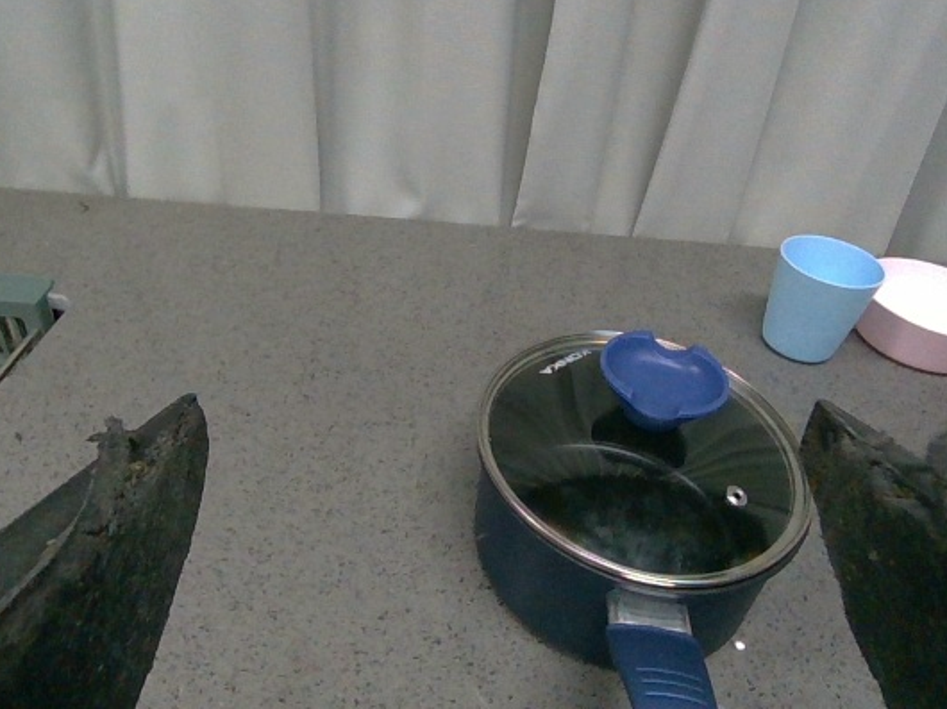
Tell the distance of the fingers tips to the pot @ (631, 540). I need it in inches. About 9.7 in
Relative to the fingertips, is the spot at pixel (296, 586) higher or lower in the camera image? Lower
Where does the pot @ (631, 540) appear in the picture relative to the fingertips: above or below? Below
